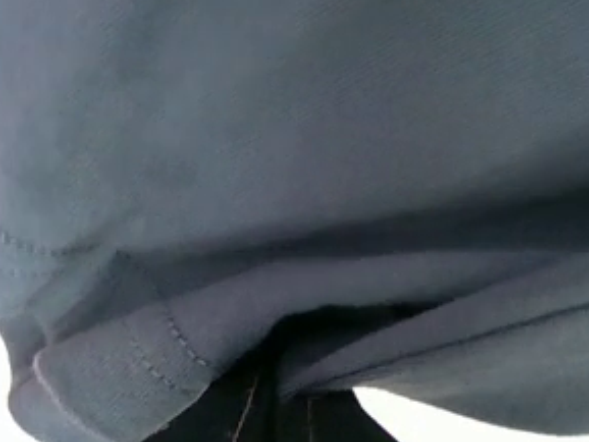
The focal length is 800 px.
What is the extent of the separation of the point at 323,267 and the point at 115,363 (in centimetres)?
4.2

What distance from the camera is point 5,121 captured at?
0.430 ft

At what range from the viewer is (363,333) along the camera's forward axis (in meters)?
0.138

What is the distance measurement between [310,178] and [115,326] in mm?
46

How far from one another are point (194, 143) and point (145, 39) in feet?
0.062

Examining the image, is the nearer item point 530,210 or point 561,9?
point 561,9

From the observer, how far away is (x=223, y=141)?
5.19 inches

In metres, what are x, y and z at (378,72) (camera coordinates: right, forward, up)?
(0.012, 0.119, 0.022)

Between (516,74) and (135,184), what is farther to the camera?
(135,184)

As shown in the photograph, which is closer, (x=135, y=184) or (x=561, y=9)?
(x=561, y=9)

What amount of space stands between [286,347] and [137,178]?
0.126ft

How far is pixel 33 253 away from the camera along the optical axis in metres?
0.145

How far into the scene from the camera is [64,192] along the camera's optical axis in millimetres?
139

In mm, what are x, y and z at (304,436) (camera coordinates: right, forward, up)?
(1, 95, -26)

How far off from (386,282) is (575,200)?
3.4cm

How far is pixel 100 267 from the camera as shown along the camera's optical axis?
150mm

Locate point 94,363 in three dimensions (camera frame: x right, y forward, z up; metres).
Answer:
(-0.037, 0.146, -0.026)

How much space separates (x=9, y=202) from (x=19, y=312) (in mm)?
28

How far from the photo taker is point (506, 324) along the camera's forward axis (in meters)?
0.129

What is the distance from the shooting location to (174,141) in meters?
0.133

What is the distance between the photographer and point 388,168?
12.8 cm
